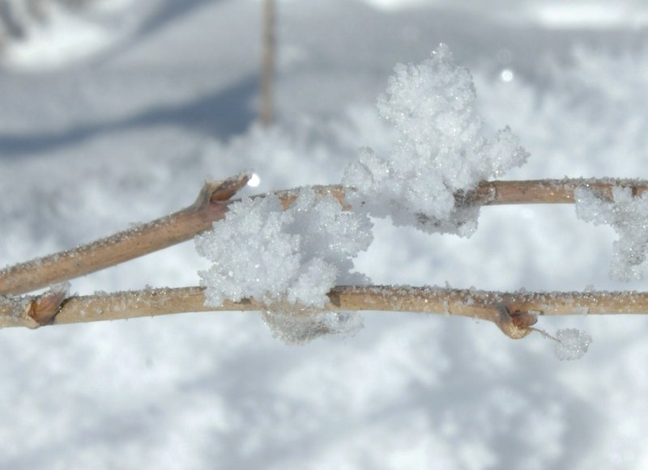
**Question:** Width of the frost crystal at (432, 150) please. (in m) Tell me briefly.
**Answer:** 0.024 m wide.

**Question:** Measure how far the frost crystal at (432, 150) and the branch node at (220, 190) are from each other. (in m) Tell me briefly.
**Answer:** Somewhere around 0.029 m.

